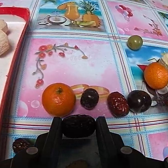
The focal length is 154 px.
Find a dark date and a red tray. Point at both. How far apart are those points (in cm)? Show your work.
Dark date: at (78, 129), depth ≈ 11.6 cm
Red tray: at (11, 67), depth ≈ 15.3 cm
Gap across the image ≈ 8.9 cm
Depth gap = 15.3 - 11.6 = 3.7 cm
Total distance = √(gap across the image² + depth gap²) = √(8.9² + 3.7²) = 9.6 cm
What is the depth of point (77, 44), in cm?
22.4
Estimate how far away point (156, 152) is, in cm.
14.5
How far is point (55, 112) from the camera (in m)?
0.144
